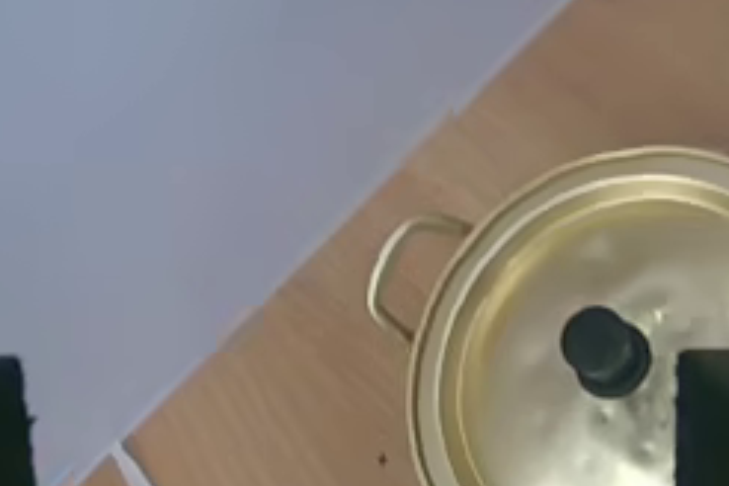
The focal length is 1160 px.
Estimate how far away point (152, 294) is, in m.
0.536
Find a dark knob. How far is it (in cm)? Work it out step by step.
Pixel: (603, 345)
Edge pixels: (570, 318), (635, 383)
Apparent size = √((635 − 570)² + (383 − 318)²) = 92 px
Physical size ≈ 3.2 cm
Depth = focal length × physical size ÷ apparent size = 1160 × 3.2 ÷ 92 = 40.3 cm
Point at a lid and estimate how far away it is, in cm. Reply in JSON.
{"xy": [641, 256], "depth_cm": 42.1}
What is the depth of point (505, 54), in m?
0.585
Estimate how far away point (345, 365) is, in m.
0.541
